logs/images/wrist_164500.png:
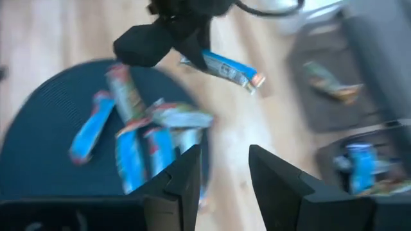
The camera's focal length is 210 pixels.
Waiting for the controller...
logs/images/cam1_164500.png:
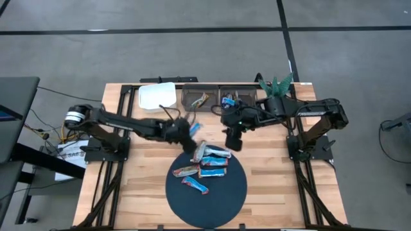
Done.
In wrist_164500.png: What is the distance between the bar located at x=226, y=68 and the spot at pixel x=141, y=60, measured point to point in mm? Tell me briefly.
The distance is about 115 millimetres.

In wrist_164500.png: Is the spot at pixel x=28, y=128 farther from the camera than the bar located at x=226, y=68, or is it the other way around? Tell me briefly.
Looks like the spot at pixel x=28, y=128.

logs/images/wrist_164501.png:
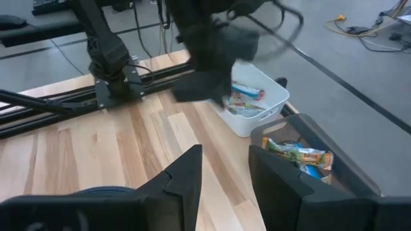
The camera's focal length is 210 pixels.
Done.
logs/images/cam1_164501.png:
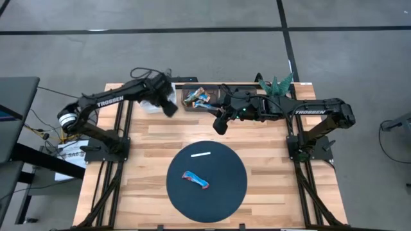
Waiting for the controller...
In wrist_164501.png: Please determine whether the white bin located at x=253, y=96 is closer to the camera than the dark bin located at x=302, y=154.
No

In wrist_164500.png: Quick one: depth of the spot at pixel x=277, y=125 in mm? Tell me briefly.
Around 398 millimetres.

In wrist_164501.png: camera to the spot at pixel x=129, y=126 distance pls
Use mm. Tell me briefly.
525 millimetres or so.

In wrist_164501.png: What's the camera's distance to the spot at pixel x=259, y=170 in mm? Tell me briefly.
The spot at pixel x=259, y=170 sits about 89 millimetres away.

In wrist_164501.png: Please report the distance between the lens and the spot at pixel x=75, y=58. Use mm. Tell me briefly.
It's about 2268 millimetres away.

